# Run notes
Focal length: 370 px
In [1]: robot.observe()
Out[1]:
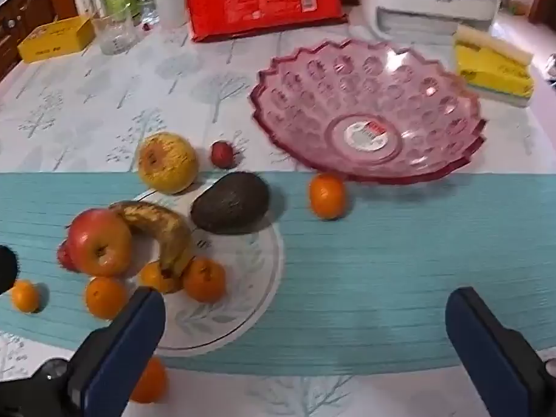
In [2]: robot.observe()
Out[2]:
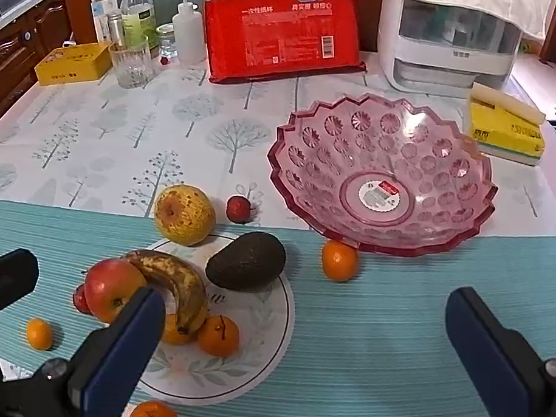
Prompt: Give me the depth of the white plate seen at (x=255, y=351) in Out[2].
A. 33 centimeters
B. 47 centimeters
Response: A

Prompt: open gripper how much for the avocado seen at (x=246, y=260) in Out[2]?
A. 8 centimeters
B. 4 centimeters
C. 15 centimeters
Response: A

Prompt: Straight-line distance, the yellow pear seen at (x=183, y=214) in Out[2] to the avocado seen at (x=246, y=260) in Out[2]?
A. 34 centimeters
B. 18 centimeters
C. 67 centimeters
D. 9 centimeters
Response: D

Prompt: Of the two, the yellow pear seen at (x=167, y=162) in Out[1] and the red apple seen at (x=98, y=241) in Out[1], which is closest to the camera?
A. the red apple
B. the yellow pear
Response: A

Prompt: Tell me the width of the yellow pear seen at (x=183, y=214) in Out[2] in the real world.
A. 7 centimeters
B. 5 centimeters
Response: A

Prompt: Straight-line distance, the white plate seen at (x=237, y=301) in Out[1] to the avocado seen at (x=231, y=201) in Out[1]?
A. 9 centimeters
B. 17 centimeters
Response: A

